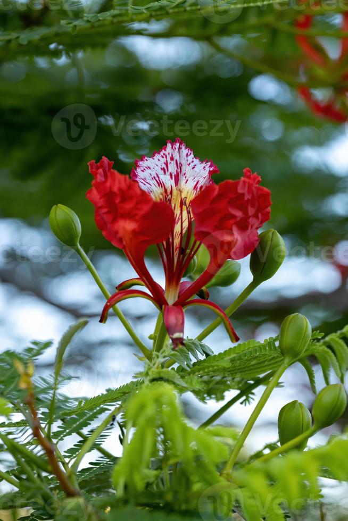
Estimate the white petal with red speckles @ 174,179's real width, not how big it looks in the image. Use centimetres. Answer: Approximately 3.9 cm.
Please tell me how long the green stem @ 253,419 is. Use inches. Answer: Approximately 2.2 in.
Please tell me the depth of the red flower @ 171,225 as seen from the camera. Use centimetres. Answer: Approximately 43.1 cm.
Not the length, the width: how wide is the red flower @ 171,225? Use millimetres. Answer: Approximately 98 mm.
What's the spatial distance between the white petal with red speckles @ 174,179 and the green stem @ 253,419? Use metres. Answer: Approximately 0.128 m.
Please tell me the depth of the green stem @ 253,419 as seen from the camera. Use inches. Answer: Approximately 16.2 in.
